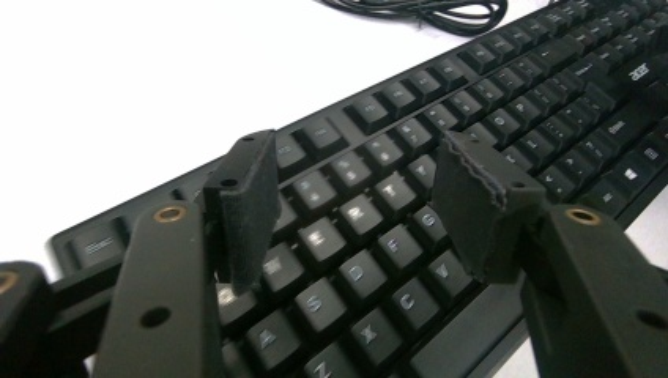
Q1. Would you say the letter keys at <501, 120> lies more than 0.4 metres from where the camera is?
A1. no

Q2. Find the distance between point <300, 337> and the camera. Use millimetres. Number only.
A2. 112

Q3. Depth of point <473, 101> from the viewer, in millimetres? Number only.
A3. 175

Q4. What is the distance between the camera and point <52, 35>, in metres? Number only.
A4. 0.185

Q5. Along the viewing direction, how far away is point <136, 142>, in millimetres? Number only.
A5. 159

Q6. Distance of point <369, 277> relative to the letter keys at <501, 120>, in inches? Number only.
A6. 4.3

